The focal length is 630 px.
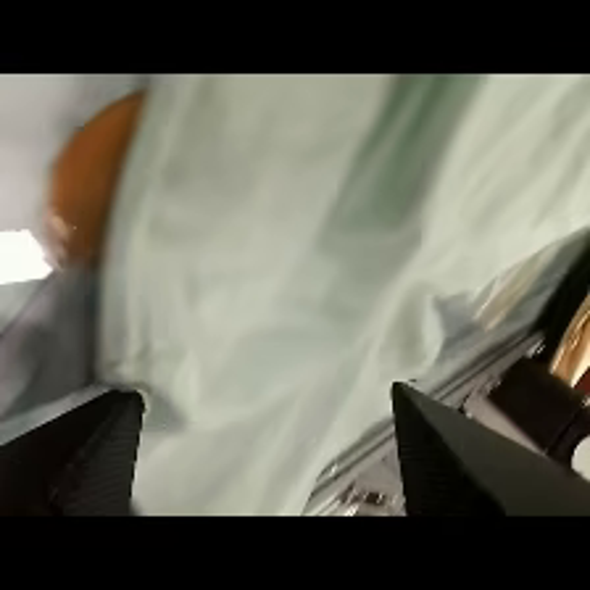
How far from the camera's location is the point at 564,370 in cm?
71.2

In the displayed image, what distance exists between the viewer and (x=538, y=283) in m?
0.512

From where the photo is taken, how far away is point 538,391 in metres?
0.605

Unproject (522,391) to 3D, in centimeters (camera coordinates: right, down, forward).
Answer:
(23.9, 8.3, 61.1)

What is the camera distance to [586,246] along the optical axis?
568mm

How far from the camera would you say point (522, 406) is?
60.4cm

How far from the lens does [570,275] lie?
0.593 m

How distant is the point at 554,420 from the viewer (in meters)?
0.586

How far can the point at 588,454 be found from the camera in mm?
566

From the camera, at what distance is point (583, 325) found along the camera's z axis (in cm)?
70.8
